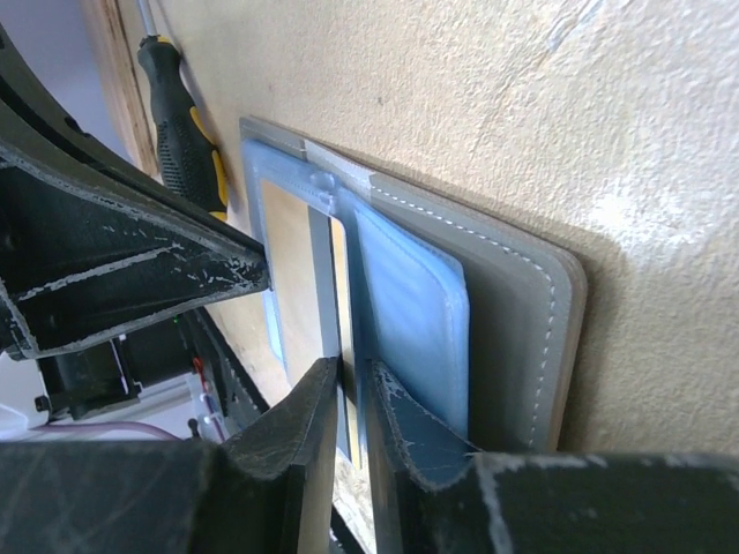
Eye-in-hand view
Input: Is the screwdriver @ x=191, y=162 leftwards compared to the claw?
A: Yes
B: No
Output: A
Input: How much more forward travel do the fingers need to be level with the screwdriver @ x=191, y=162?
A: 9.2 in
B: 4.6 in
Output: B
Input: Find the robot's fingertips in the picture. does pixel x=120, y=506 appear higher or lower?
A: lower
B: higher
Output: A
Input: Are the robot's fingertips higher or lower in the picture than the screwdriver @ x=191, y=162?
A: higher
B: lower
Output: B
